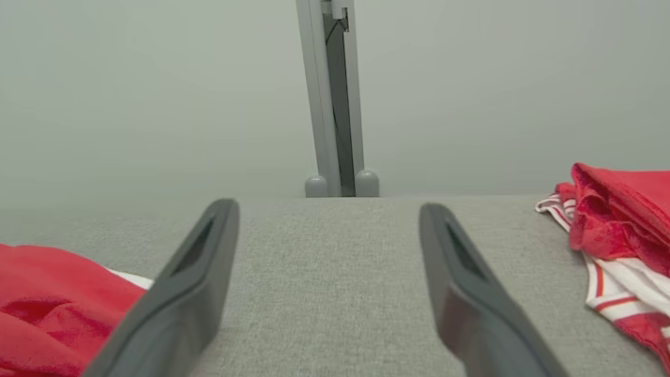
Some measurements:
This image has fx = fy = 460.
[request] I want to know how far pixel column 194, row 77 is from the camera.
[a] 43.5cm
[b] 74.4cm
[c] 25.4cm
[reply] b
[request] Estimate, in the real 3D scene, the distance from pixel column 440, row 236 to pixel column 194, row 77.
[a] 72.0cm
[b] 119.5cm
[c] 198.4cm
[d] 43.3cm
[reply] a
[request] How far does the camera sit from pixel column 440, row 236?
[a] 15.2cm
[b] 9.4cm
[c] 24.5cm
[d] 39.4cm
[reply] b
